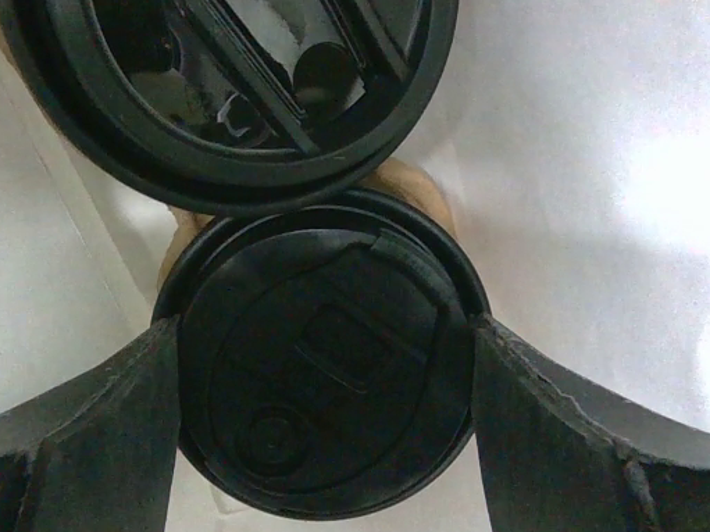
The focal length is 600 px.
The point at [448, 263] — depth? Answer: Around 145 mm.
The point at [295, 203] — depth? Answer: Around 131 mm.
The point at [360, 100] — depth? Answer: Around 137 mm.
